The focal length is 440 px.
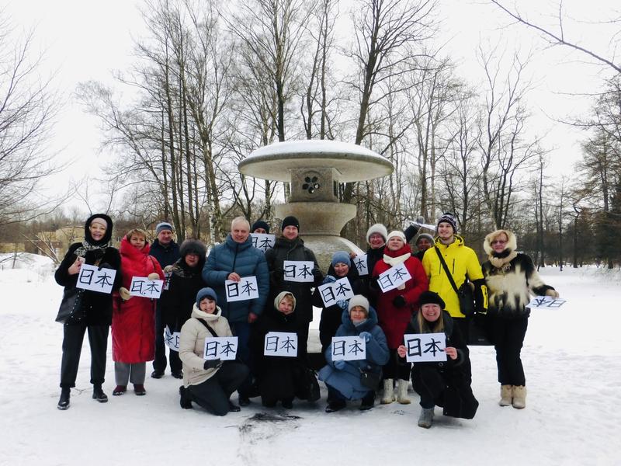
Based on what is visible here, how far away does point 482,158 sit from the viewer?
24750 millimetres

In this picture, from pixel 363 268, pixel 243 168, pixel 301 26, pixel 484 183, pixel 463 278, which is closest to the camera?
pixel 463 278

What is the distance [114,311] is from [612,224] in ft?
68.3

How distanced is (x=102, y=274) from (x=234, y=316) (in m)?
1.40

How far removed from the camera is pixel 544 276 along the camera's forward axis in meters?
28.0

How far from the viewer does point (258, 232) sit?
6.09 m

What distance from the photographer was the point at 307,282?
16.1ft

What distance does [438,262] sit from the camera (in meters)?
4.50

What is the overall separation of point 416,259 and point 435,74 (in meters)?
17.9

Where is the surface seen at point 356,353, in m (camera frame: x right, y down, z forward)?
(0.46, 1.19, 4.34)

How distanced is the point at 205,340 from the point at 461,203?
83.3ft

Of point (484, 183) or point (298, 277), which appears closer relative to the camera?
point (298, 277)

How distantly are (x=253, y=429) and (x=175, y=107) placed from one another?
19.0m

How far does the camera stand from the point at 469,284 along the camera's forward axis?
438 centimetres

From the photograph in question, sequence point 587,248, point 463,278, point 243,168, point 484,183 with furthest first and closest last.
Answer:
point 587,248, point 484,183, point 243,168, point 463,278

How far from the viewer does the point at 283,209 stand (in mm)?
6918

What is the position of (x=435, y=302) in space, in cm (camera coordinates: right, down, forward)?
(115, 64, 405)

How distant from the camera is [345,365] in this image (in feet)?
14.6

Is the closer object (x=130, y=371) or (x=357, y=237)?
(x=130, y=371)

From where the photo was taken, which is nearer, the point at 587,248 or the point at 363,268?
the point at 363,268

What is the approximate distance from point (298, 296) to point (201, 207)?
18931mm

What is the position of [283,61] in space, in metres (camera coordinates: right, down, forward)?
(-1.11, -7.12, 18.27)

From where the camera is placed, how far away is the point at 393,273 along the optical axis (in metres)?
4.50
